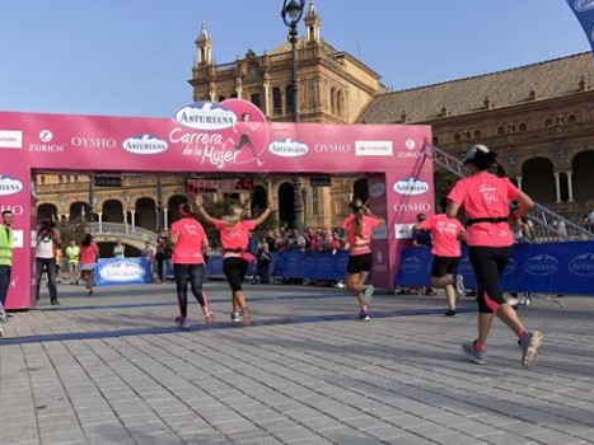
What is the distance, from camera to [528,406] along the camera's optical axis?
4566mm

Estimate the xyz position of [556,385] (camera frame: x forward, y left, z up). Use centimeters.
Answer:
(521, -197, -124)

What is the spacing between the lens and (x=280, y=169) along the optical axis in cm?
1645

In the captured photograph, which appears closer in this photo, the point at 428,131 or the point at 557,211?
the point at 428,131

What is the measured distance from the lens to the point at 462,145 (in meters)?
62.2

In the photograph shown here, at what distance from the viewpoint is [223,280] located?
3070cm

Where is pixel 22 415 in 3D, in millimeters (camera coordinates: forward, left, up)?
(4968, 1954, -1371)

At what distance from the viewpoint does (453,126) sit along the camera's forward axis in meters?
71.2

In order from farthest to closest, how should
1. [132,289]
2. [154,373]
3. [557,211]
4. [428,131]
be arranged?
[557,211]
[132,289]
[428,131]
[154,373]

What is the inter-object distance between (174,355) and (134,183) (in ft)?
239

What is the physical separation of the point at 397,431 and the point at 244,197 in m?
46.3

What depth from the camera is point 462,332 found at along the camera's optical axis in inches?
338

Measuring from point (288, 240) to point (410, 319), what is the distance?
15.7 metres

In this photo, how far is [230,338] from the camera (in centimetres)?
876

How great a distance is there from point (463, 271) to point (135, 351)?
839cm

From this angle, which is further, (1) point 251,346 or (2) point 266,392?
(1) point 251,346

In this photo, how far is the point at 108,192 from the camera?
7966 cm

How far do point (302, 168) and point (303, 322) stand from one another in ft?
22.4

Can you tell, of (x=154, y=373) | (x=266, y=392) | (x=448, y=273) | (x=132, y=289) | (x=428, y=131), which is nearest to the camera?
(x=266, y=392)

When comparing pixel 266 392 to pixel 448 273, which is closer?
pixel 266 392

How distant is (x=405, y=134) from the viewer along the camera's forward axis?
17477 mm

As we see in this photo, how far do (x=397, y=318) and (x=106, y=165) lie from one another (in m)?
7.99

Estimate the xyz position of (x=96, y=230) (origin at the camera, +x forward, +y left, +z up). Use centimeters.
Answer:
(6170, 1779, -73)
